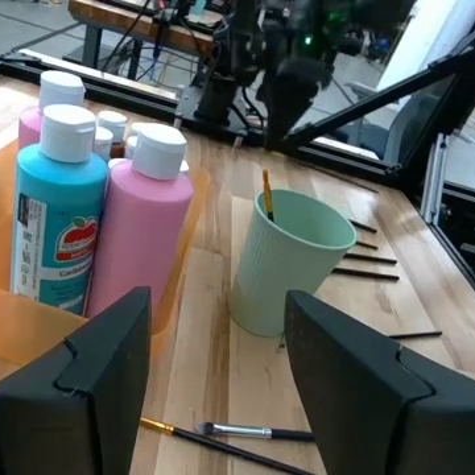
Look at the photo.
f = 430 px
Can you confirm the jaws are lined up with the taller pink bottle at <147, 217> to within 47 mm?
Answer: yes
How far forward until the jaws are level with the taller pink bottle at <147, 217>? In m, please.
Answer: 0.126
